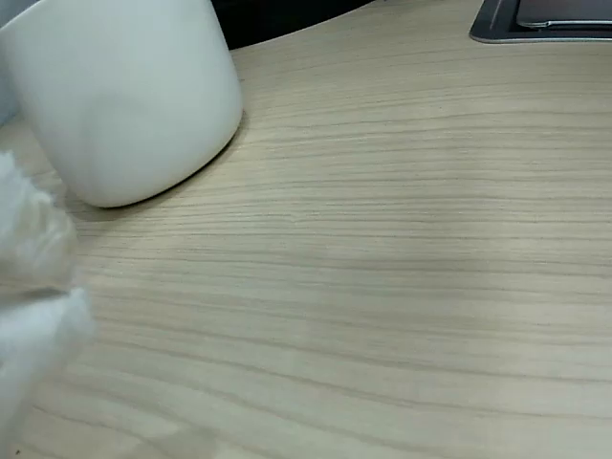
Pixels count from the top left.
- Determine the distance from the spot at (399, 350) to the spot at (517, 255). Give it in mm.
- 33 millimetres
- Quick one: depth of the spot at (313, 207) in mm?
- 156 millimetres
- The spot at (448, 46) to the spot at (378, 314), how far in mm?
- 150 millimetres
